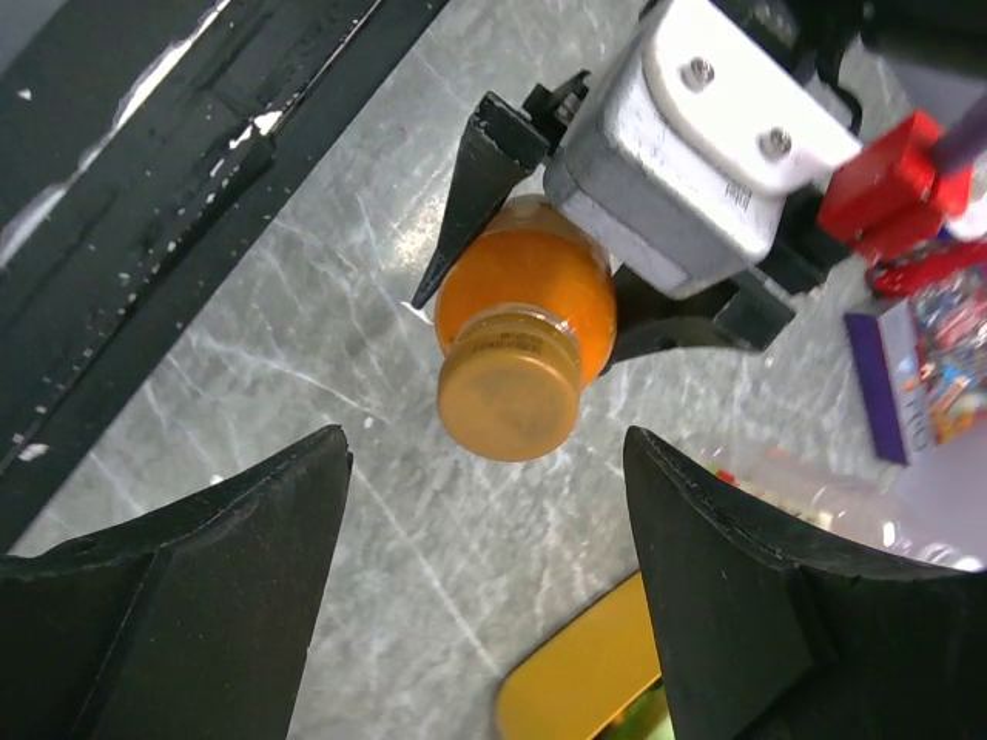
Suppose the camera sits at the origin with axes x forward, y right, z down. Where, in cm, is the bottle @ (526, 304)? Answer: [18.1, 0.6, -1.9]
